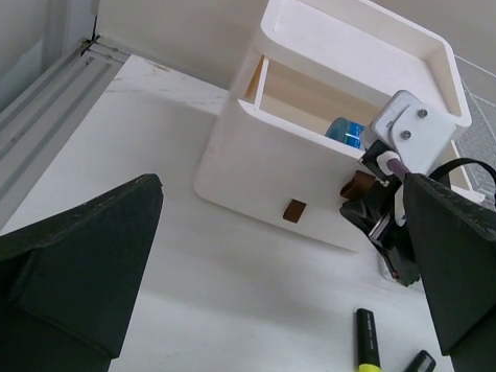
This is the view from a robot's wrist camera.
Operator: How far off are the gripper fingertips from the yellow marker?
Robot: around 414mm
